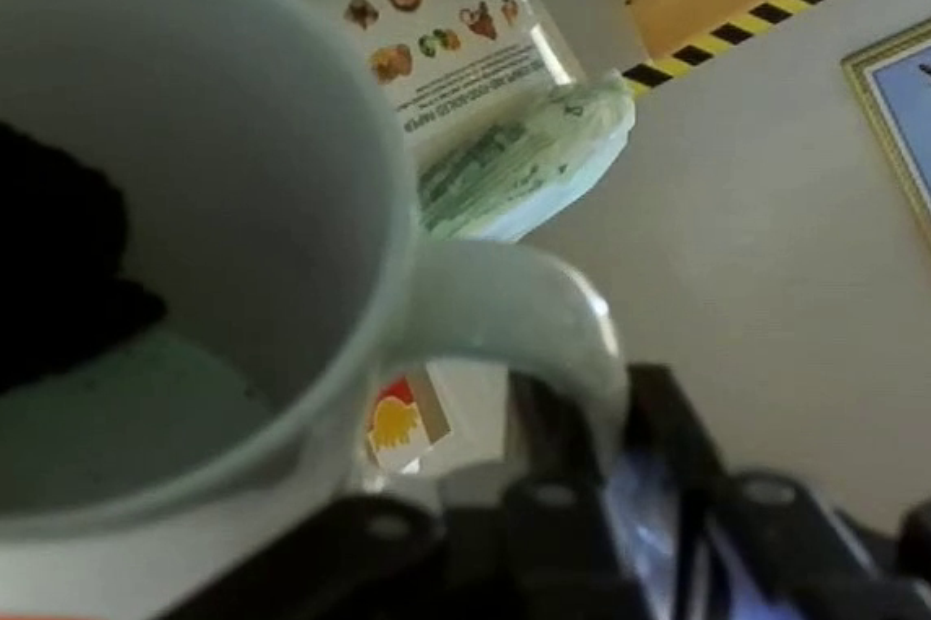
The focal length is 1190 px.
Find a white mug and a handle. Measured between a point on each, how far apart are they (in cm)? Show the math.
White mug: at (98, 36), depth ≈ 17.1 cm
Handle: at (503, 305), depth ≈ 15.1 cm
Offset in the image plane ≈ 6.8 cm
Depth offset = 17.1 - 15.1 = 2.0 cm
Total distance = sqrt(offset in the image plane^2 + depth offset^2) = sqrt(6.8^2 + 2.0^2) = 7.1 cm
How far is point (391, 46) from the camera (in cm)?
54.8
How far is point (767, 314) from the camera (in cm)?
210.2
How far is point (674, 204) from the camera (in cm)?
212.5
